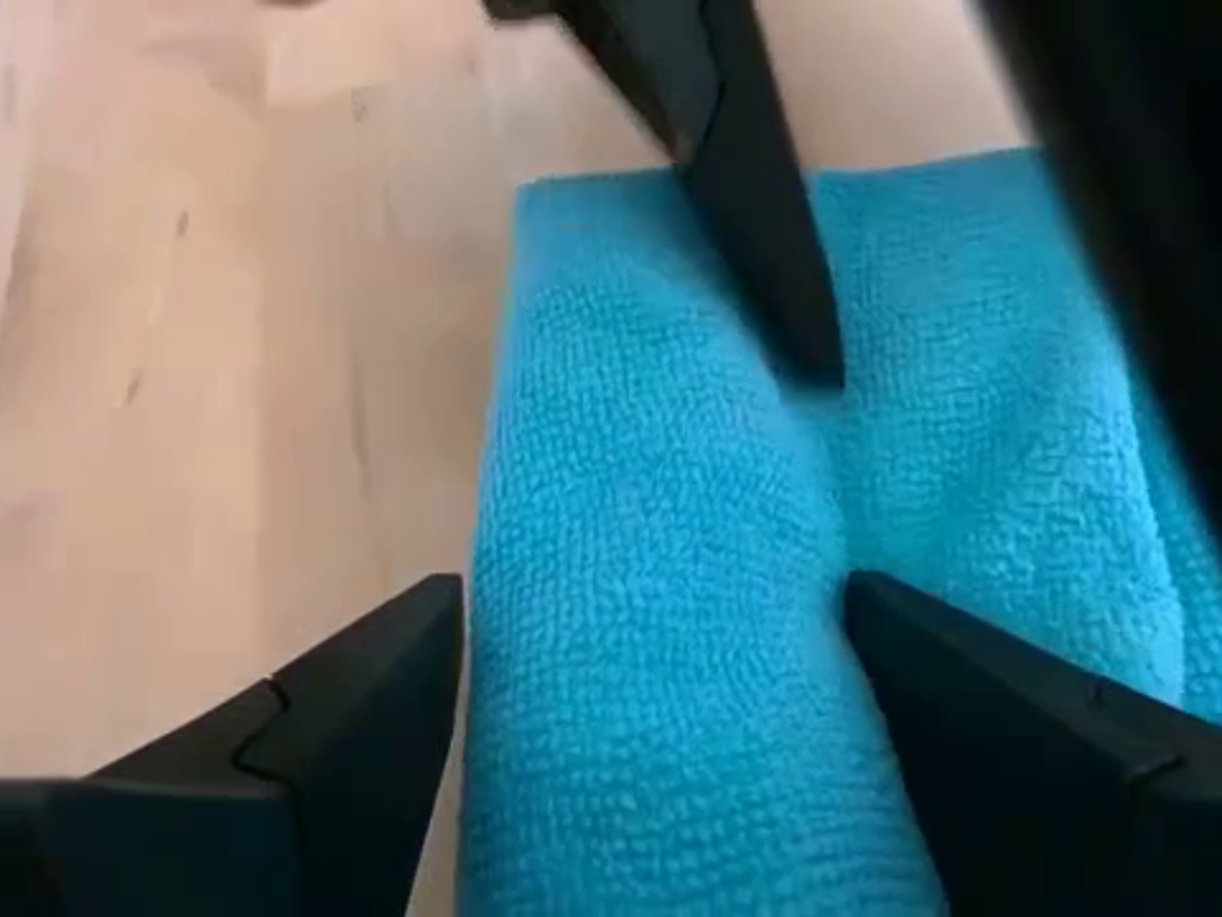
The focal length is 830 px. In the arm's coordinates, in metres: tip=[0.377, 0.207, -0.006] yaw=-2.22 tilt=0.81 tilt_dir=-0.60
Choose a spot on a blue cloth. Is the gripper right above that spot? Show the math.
Blue cloth: at (683, 788)
Where the gripper would land: (671, 602)
Offset right in the image ≈ 0.000 m
Offset up in the image ≈ -0.024 m
Image right, in the arm's axes = (cos(yaw), sin(yaw)) = (cos(-2.22), sin(-2.22)) = (-0.605, -0.797)
Image up, in the arm's axes = (-sin(yaw), cos(yaw)) = (0.797, -0.605)
Move = offset right · image right + offset up · image up = 0.000 · (-0.605, -0.797) + (-0.024) · (0.797, -0.605) = (-0.019, 0.015) m
Goal = tip + move = (0.377, 0.207) + (-0.019, 0.015) = (0.358, 0.222) m
Distance to move = √((-0.019)² + 0.015²) = 0.024 m
Lined up (within 0.02 m)? 0.024 ≥ 0.02, so no
